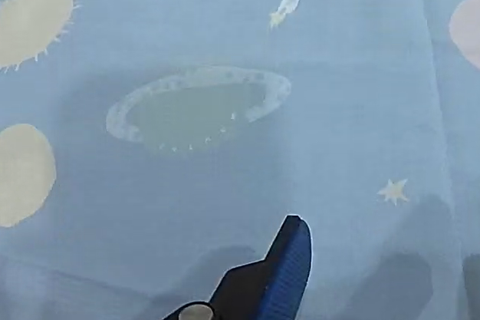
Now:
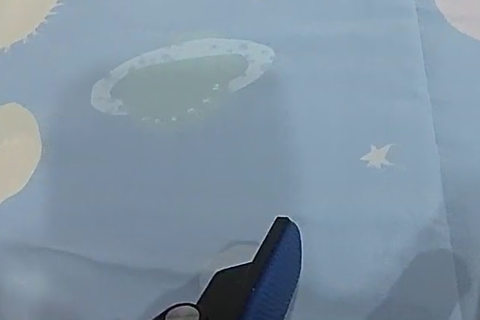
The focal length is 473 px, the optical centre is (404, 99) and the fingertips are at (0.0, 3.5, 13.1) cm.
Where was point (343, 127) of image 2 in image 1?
[356, 161]
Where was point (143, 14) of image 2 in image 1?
[157, 37]
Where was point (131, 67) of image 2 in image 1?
[145, 92]
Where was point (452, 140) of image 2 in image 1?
[464, 175]
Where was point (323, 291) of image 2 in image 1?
[331, 313]
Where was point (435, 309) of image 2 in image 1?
out of view
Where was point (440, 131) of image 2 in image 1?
[453, 165]
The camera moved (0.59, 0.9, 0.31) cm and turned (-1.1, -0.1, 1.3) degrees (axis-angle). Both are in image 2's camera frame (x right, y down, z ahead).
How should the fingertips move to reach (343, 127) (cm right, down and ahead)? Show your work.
In image 1: (356, 161)
Lens distortion: small
Corrected for the turn = (356, 161) rotated by (1.1, 0.1, -1.3) degrees = (358, 153)
Parallax in y = 153 - 127 = 26 px
Pixels from centre = 153 - 99 = 54 px
Depth = (focal length * move down - pixels from centre * move ahead) / parallax = (473 * 0.9 - 54 * 0.31) / 26 = (425.7 - 16.74) / 26 = 408.96 / 26 = 15.7 cm
Right of the camera = (x - centre x) * depth / focal length = (343 - 404) * 15.7 / 473 = -2.0 cm
Down from the camera = (y - centre y) * depth / focal length = (127 - 99) * 15.7 / 473 = 0.9 cm
Offset = (right, down, depth) - fingertips = (-2.0, 0.9, 15.7) - (0.0, 3.5, 13.1) = (-2.0, -2.6, 2.6) cm
Would the fingertips close on that exact spot? no
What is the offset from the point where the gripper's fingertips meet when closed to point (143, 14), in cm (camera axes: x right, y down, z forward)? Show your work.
In image 1: (157, 37)
Lens distortion: too large to triangulate
Depth by eye ~ 18.3 cm
Right of the camera ~ -11.5 cm
Down from the camera ~ -3.7 cm
Offset = (right, down, depth) - fingertips = (-11.5, -3.7, 18.3) - (0.0, 3.5, 13.1) = (-11.5, -7.2, 5.2) cm
Would the fingertips close on that exact spot? no
